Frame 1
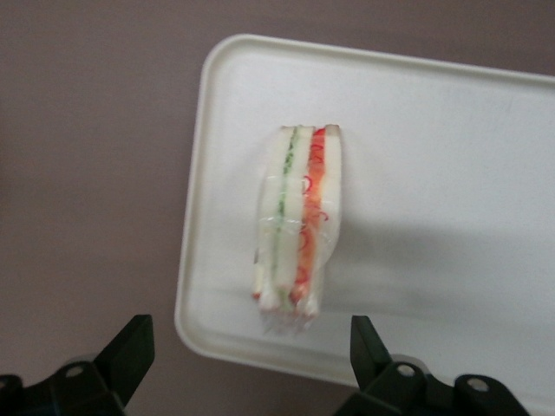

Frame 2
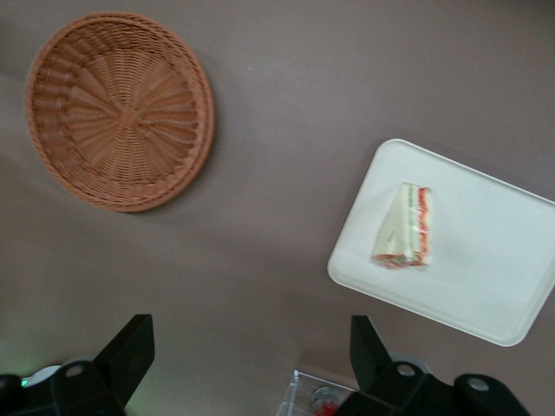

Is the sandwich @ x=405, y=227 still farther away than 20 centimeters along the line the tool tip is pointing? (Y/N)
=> Y
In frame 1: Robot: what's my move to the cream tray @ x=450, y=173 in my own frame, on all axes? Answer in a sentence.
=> You'd move 14.5 centimeters to the right, 6.5 centimeters up and 10.8 centimeters forward.
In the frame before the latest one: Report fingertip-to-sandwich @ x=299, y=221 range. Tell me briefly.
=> 6.9 centimeters, roughly.
